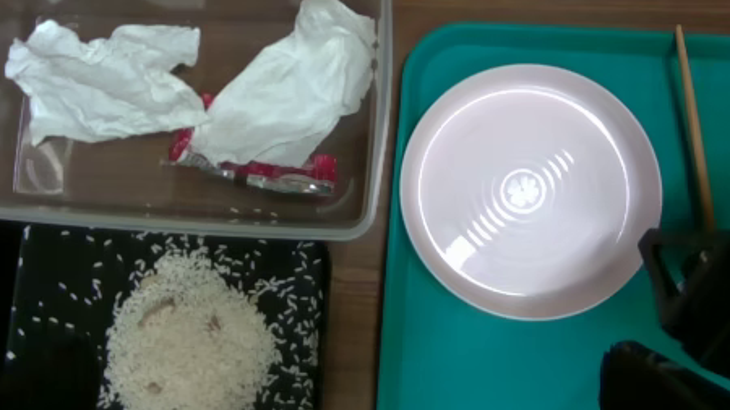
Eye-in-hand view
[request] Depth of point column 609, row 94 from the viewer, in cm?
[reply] 39 centimeters.
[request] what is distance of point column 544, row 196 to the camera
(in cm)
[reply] The depth is 40 centimeters.
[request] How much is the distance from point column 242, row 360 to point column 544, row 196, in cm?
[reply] ~26 centimeters
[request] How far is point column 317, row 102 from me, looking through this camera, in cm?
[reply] Point column 317, row 102 sits about 40 centimeters away.
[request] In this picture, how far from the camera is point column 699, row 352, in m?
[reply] Approximately 0.27 meters.
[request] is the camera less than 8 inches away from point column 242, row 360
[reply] no
